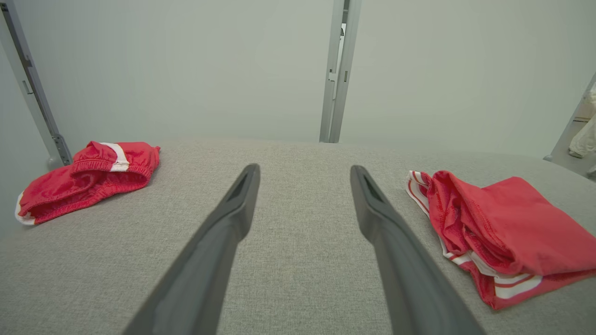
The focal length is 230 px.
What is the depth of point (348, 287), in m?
0.225
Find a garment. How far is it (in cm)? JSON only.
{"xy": [110, 170], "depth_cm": 31.5}
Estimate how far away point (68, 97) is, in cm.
77.3
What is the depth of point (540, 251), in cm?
22.0
